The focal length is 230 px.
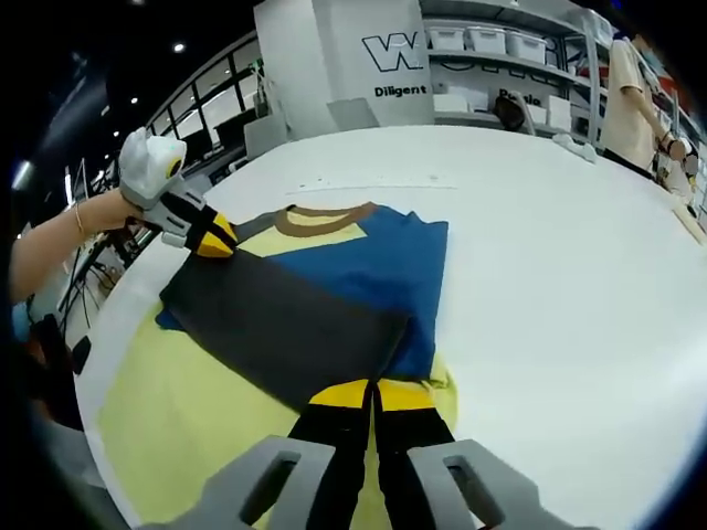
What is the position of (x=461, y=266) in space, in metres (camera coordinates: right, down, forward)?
(0.080, -0.009, 0.187)

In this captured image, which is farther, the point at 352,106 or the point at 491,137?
the point at 352,106

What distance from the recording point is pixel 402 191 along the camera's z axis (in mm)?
307

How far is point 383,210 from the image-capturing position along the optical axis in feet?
0.867

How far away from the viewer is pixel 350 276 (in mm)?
190

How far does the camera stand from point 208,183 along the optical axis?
158.3 cm

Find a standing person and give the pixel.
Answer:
(631, 99)

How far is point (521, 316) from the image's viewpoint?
5.56 inches

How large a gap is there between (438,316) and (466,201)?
0.590 feet

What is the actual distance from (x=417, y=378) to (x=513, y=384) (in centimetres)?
6.1

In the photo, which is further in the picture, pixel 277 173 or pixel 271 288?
pixel 277 173

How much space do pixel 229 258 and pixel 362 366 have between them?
0.698ft

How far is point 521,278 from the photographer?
165 mm

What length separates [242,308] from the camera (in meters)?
0.184

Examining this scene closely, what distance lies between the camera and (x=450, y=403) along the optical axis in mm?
112

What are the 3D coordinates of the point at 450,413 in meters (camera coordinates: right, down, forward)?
(0.046, 0.076, 0.108)

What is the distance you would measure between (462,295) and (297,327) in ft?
0.408

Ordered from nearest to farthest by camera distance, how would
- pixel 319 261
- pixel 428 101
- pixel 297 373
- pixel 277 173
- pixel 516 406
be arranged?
pixel 516 406, pixel 297 373, pixel 319 261, pixel 277 173, pixel 428 101
